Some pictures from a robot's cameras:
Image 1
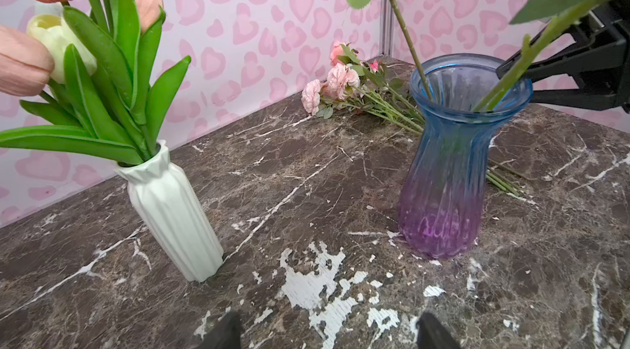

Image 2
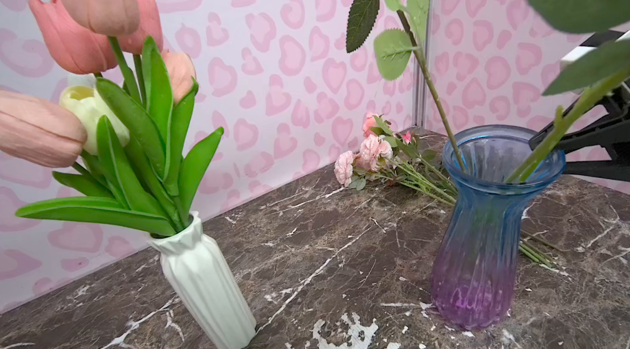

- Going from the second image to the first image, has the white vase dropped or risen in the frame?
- Risen.
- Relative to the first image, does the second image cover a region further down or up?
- Up.
